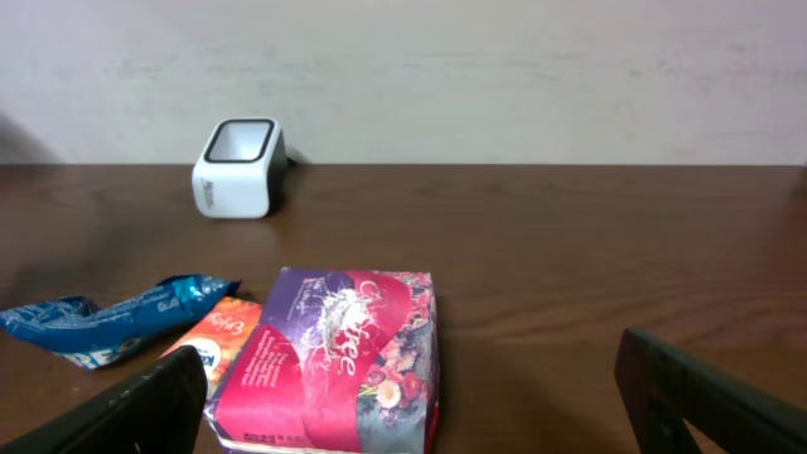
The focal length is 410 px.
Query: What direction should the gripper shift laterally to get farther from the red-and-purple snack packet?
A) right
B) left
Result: A)
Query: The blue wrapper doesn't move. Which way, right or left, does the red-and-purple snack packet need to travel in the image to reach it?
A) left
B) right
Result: A)
